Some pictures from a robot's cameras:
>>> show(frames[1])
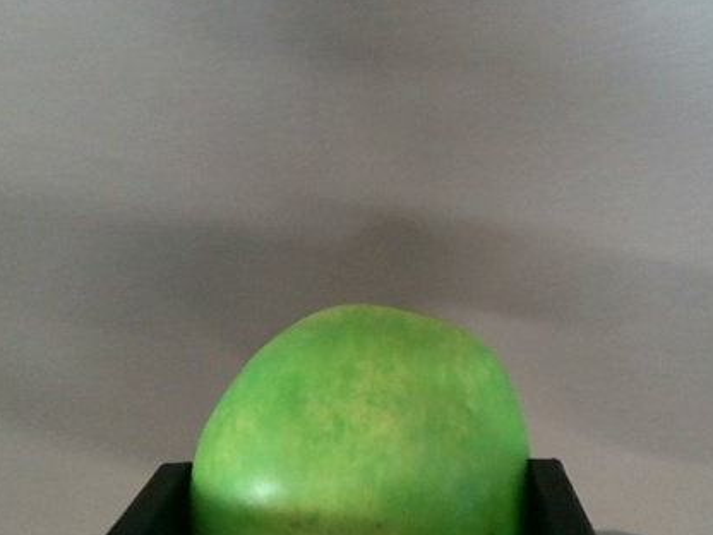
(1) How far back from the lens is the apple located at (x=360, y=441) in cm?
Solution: 12.6 centimeters
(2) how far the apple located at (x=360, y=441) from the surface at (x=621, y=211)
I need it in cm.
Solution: 14.4 centimeters
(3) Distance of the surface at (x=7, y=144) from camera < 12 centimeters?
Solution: No
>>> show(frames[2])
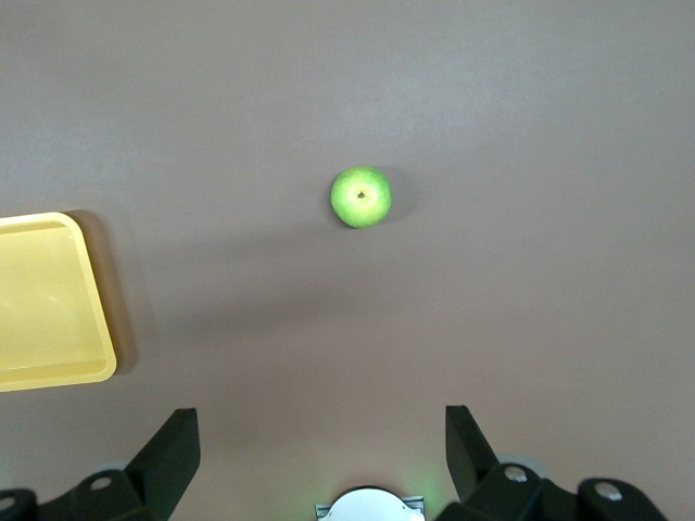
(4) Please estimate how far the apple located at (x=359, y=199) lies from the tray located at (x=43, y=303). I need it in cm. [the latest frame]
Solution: 51.8 centimeters
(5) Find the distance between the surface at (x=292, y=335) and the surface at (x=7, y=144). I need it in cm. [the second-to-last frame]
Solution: 19.9 centimeters
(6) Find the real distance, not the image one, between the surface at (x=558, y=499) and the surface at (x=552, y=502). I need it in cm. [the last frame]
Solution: 0.3 centimeters
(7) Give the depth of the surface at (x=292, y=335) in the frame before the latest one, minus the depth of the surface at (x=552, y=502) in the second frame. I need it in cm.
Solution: 5.3 centimeters
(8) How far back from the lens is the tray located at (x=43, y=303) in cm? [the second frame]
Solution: 64.1 centimeters
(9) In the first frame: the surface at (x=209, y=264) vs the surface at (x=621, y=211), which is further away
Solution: The surface at (x=209, y=264)
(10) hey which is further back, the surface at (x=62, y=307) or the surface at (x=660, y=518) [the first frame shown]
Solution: The surface at (x=62, y=307)
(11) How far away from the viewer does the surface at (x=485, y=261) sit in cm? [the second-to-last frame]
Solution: 24.6 centimeters
